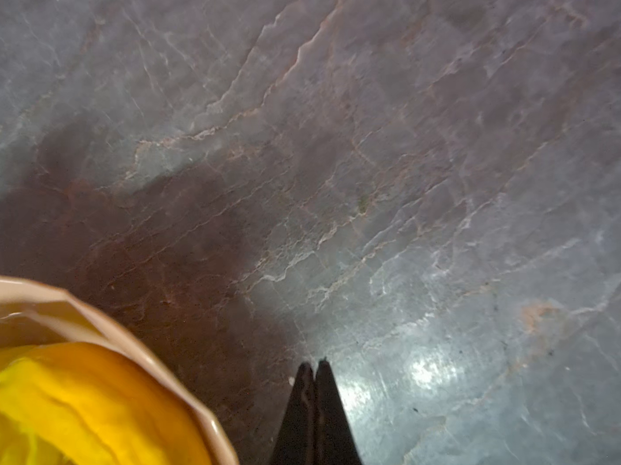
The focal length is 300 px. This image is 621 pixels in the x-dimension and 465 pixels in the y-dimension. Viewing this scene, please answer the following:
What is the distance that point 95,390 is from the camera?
4.07 inches

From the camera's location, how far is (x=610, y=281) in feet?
0.49

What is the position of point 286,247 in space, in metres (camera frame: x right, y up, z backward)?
(-0.013, -0.007, -0.162)

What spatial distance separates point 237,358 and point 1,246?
15.4 centimetres

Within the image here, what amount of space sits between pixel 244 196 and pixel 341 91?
74 mm

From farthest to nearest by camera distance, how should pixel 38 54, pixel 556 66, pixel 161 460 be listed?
pixel 38 54 → pixel 556 66 → pixel 161 460

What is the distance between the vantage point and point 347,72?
0.15 metres

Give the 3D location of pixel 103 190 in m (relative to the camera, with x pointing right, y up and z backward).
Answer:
(-0.118, 0.023, -0.168)

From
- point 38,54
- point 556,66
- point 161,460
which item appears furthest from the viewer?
point 38,54

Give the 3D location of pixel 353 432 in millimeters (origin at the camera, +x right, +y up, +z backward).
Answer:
(23, -100, -167)

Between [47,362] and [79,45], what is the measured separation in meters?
0.16

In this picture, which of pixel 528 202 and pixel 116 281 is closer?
pixel 528 202

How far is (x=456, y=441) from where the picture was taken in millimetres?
163

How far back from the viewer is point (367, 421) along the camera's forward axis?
0.17m

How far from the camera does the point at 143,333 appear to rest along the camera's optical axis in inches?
6.82

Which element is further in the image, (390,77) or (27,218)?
(27,218)

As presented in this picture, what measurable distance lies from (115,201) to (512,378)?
231 millimetres

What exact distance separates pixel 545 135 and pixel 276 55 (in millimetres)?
142

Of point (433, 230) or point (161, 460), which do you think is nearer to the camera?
point (161, 460)

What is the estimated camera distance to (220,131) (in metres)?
0.16

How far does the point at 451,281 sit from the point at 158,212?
16.2cm

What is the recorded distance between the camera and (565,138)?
0.475 feet

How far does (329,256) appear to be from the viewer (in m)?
0.16
